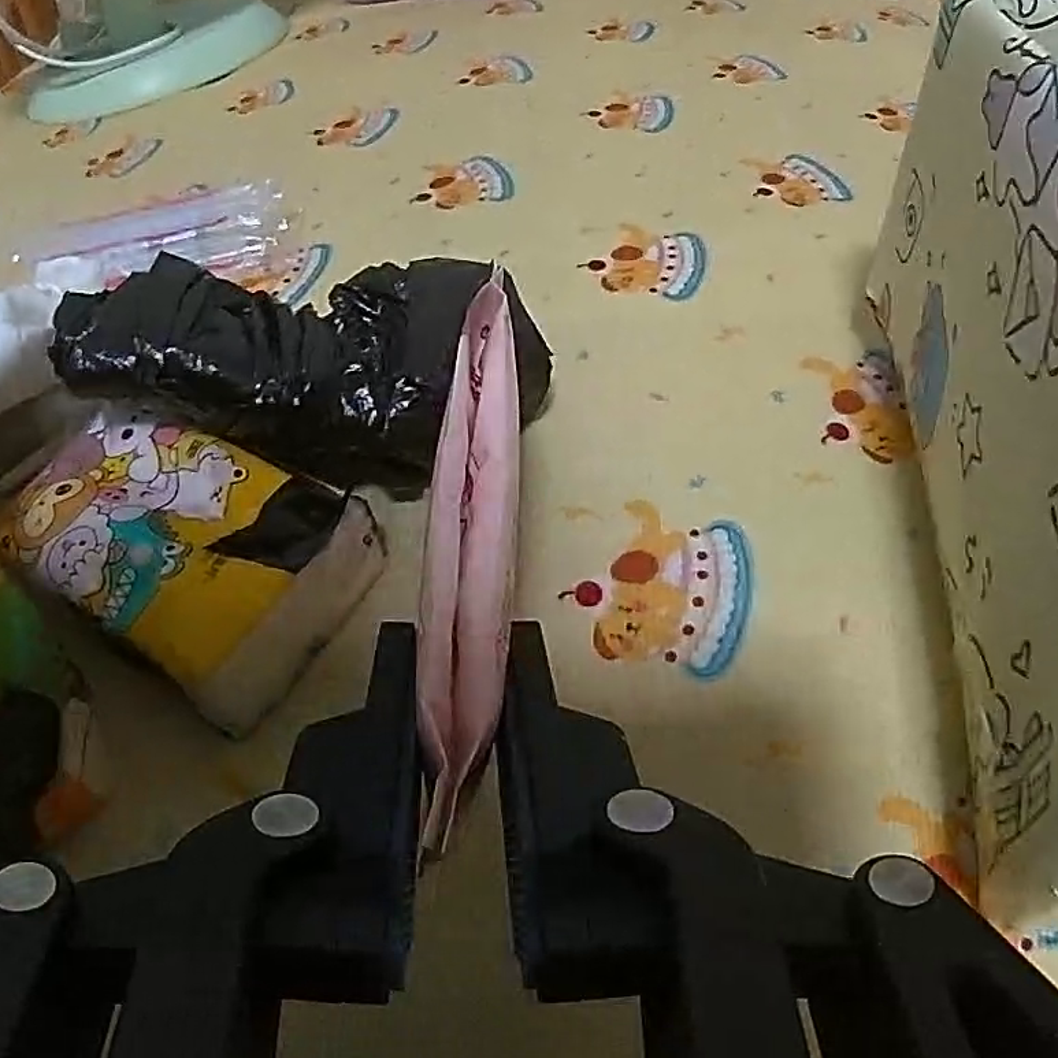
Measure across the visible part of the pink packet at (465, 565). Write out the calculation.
Real size: about 1.1 cm
Edge pixels: (423, 562), (515, 569)
Apparent size = sqrt((515 - 423)^2 + (569 - 562)^2) = 92 px
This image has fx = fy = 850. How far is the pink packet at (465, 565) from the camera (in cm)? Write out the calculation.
Distance = focal length * real size / apparent size = 850 * 1.1 / 92 = 10.2 cm
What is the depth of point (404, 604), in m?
0.167
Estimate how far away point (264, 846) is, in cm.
7.3
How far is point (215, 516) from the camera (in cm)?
15.7
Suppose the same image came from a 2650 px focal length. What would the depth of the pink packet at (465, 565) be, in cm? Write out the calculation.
Distance = focal length * real size / apparent size = 2650 * 1.1 / 92 = 31.7 cm
